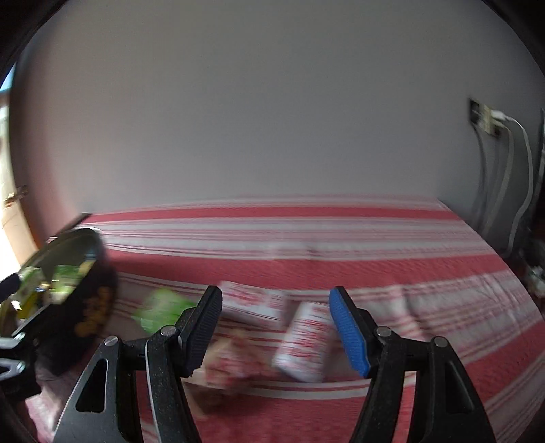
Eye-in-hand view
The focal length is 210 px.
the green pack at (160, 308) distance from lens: 17.4 cm
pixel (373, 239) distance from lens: 32.4 cm
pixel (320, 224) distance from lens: 37.9 cm
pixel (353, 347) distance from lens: 7.5 cm
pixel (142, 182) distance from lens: 48.8 cm
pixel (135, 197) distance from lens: 50.8 cm
